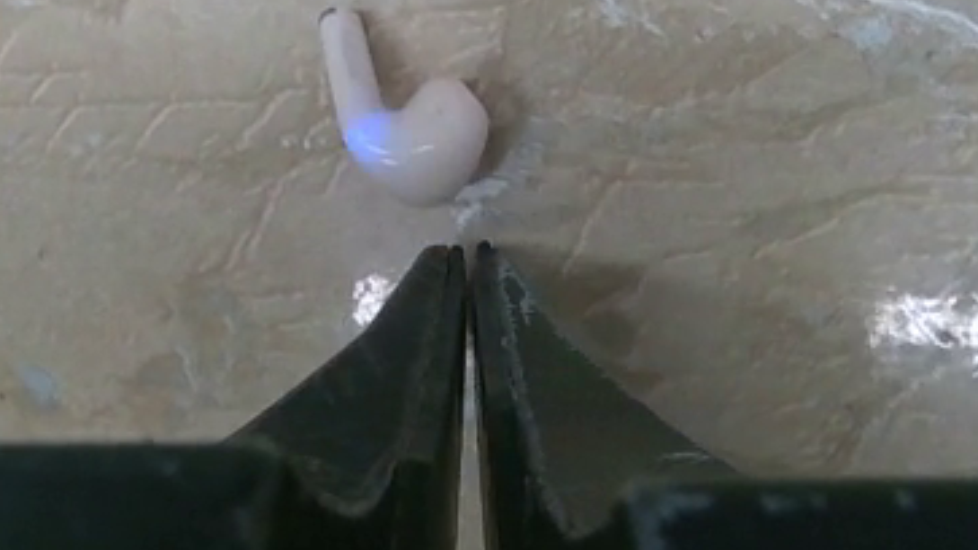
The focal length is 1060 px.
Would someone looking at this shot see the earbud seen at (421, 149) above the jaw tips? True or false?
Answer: True.
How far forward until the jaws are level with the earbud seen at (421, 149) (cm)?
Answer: 1.1 centimeters more.
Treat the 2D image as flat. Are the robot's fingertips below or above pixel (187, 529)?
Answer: In the 2D image, the robot's fingertips are above pixel (187, 529).
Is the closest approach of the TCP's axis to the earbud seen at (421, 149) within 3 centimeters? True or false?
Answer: True
